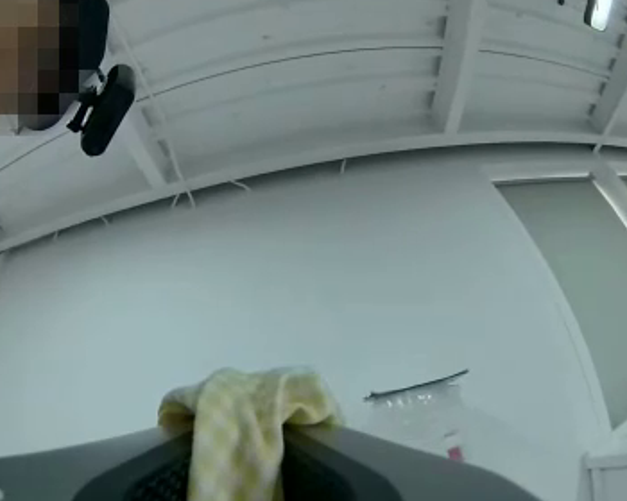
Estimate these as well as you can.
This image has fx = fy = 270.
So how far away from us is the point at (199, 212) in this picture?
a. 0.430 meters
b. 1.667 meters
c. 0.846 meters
b
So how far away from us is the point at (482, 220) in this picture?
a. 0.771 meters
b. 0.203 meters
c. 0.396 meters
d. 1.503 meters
d
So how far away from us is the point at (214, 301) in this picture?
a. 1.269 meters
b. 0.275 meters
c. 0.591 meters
a
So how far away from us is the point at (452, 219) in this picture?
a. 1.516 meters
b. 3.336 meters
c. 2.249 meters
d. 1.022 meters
a
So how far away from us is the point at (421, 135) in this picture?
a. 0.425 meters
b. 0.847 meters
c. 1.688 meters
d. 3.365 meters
c
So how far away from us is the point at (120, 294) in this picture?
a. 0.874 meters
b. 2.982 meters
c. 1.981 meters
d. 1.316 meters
d
